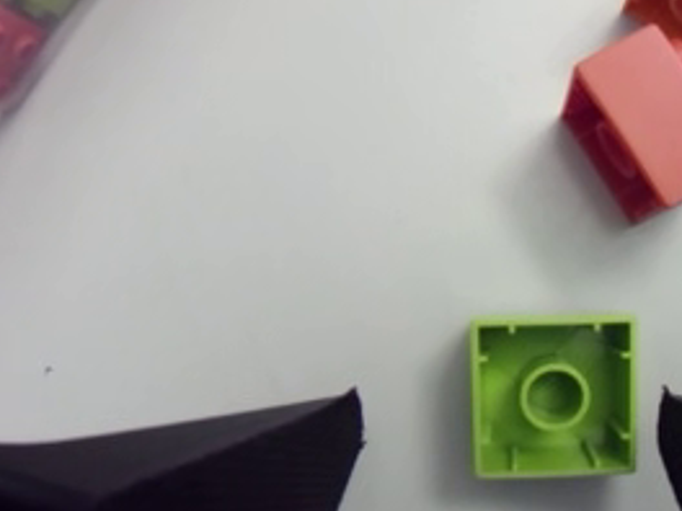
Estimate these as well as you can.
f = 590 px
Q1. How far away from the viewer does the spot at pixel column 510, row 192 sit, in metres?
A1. about 0.128m

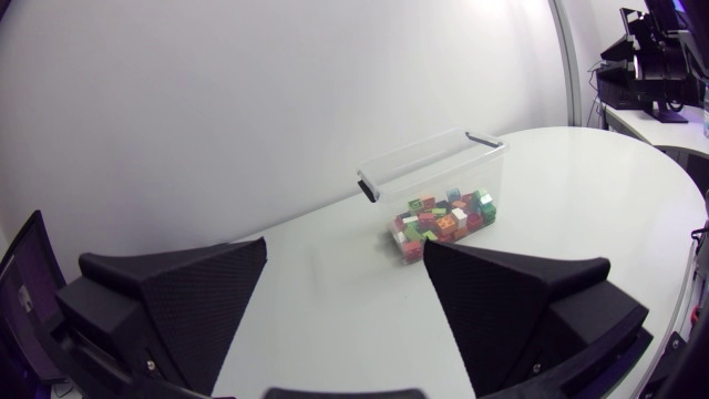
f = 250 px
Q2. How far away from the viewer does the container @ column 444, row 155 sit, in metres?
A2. about 0.566m

